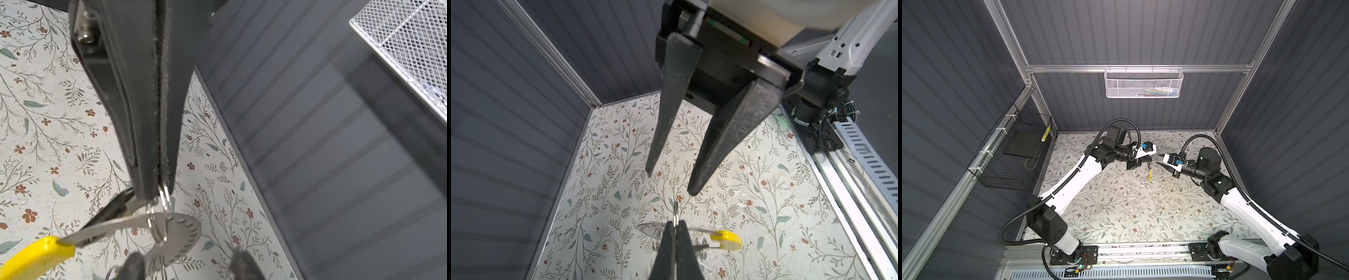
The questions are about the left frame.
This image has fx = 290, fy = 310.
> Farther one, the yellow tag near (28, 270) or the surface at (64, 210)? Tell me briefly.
The surface at (64, 210).
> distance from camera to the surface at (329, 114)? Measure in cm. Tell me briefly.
59.5 centimeters from the camera.
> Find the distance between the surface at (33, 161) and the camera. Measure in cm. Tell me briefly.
About 38.8 centimeters.
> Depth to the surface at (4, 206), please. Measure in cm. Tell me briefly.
Around 33.8 centimeters.
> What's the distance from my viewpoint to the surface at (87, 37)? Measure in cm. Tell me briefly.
About 11.5 centimeters.
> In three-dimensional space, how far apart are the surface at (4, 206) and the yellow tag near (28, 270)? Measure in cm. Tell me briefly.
Looks like 29.2 centimeters.
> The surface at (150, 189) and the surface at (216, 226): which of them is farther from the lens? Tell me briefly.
That's the surface at (216, 226).
